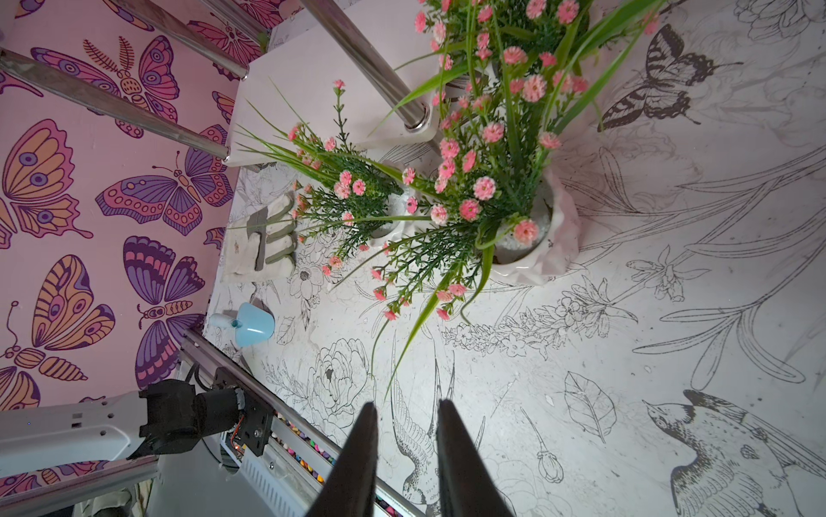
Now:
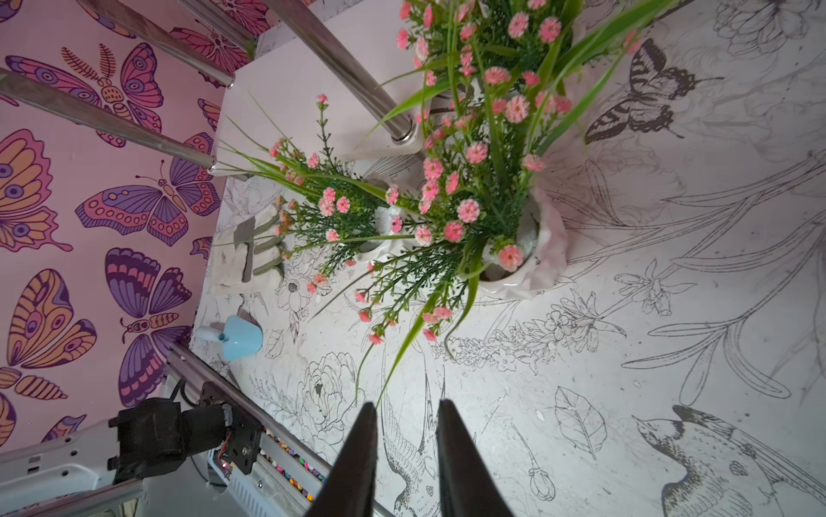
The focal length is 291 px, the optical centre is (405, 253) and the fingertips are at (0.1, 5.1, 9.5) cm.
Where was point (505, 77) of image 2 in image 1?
[522, 57]
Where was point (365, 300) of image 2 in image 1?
[381, 278]
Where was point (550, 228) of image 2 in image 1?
[563, 212]
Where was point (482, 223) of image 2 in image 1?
[496, 204]
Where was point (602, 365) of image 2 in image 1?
[613, 351]
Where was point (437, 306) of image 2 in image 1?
[451, 284]
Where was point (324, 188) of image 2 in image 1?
[339, 172]
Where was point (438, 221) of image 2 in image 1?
[452, 203]
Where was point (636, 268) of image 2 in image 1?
[649, 255]
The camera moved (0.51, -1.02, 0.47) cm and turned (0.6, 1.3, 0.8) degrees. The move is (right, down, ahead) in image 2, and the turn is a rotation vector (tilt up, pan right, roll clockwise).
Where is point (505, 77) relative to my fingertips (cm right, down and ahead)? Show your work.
Same point in image 1: (522, 57)
Lens distortion: small
Without the rotation = (522, 57) rotated by (-0.6, -1.3, -0.8) degrees = (511, 62)
Shift in y = 62 - 77 = -15 px
Pixels from centre = 62 - 253 = -191 px
Depth = (focal length · move down - pixels from centre · move ahead) / shift = (291 · (-1.02) - (-191) · 0.47) / (-15) = (-296.82 - (-89.77)) / (-15) = -207.05 / (-15) = 13.8 cm
Right of the camera ≈ 4.8 cm
Down from the camera ≈ -7.8 cm
From the fingertips = (right, down, depth) - fingertips = (4.8, -7.8, 13.8) - (0.1, 5.1, 9.5) = (4.7, -12.9, 4.3) cm
Between the fingers? no
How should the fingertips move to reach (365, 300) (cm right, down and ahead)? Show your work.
Same point in image 1: (381, 278)
Lens distortion: small
Without the rotation = (381, 278) rotated by (-0.6, -1.3, -0.8) degrees = (375, 282)
Shift in y = 282 - 300 = -18 px
Pixels from centre = 282 - 253 = 29 px
Depth = (focal length · move down - pixels from centre · move ahead) / shift = (291 · (-1.02) - 29 · 0.47) / (-18) = (-296.82 - 13.63) / (-18) = -310.45 / (-18) = 17.2 cm
Right of the camera ≈ -2.4 cm
Down from the camera ≈ 2.6 cm
From the fingertips = (right, down, depth) - fingertips = (-2.4, 2.6, 17.2) - (0.1, 5.1, 9.5) = (-2.5, -2.5, 7.7) cm
Between the fingers? no
